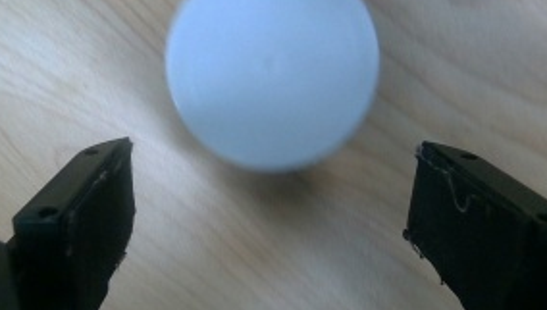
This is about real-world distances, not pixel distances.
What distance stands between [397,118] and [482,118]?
0.027 m

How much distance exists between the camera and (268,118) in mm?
81

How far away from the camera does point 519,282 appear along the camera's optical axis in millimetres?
72

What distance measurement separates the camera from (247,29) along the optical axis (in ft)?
0.249

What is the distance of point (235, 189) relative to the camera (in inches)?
5.55

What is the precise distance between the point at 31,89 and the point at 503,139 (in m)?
0.154

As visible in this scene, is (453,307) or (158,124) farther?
(453,307)

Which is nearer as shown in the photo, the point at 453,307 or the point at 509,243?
the point at 509,243

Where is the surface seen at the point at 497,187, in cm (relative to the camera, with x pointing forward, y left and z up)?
(8.0, -4.0, -0.6)

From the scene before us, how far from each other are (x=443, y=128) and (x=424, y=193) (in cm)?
4.7

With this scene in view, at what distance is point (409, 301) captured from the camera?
15.5 cm

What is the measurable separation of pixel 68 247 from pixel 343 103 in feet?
0.180

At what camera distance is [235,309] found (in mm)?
151

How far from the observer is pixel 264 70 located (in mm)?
78

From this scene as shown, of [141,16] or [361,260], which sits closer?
[141,16]

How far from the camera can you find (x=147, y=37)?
127 mm

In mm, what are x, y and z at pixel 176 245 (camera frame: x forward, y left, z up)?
(144, 34, -32)

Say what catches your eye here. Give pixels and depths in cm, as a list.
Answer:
- bottle [270,62]: 7.8 cm
